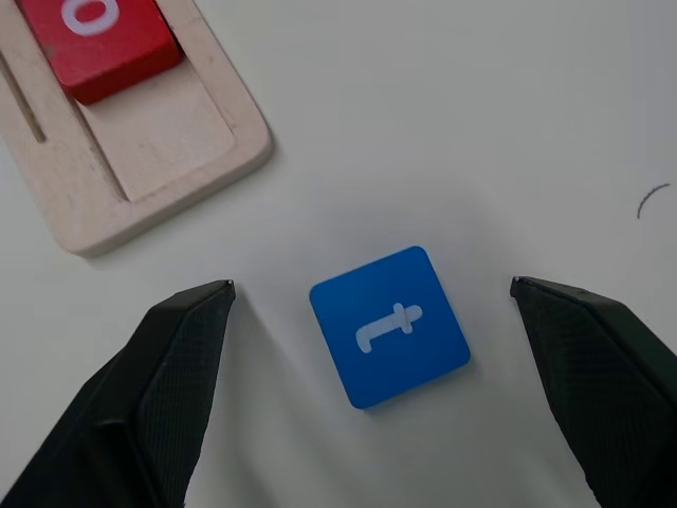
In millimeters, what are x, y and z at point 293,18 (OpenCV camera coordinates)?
(-11, -70, 123)

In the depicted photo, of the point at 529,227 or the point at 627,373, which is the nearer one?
the point at 627,373

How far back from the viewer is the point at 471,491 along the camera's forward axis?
0.098 m

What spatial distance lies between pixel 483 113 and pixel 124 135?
101mm

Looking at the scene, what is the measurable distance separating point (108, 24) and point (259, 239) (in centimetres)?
6.9

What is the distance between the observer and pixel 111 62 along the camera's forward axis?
0.353 feet

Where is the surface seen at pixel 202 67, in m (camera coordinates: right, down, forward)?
(-0.036, -0.052, 0.115)

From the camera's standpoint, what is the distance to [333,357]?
0.096m

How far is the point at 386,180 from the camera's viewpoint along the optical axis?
11.5 cm

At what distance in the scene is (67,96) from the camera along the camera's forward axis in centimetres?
11.2

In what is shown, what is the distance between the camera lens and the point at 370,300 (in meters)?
0.098

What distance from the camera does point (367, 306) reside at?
0.321ft

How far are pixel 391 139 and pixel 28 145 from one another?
0.097 metres

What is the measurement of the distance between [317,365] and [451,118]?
78 millimetres

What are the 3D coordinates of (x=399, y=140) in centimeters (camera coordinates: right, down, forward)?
(1.9, -3.2, 11.8)

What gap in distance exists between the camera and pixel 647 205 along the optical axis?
11.7cm

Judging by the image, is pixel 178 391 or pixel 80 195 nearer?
pixel 178 391

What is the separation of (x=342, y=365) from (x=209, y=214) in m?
0.053

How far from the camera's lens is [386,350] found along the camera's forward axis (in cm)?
9.6

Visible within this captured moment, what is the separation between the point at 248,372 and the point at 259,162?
55mm
